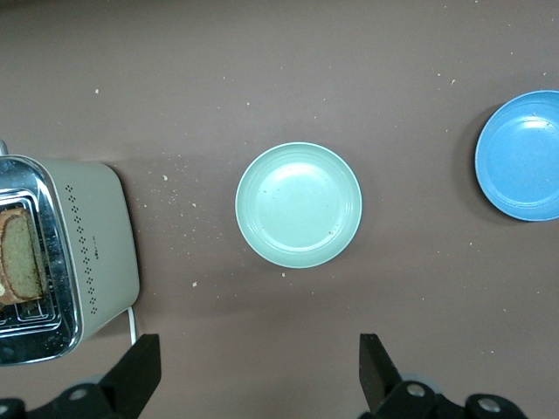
Does the green plate at column 298, row 202 measure narrower than 0.49 metres? Return a boolean. true
Compared to the toaster, is the blue plate at column 517, row 152 more to the left or to the right in this photo? right
In the picture, is the green plate at column 298, row 202 further left or further right than the blue plate at column 517, row 152? left
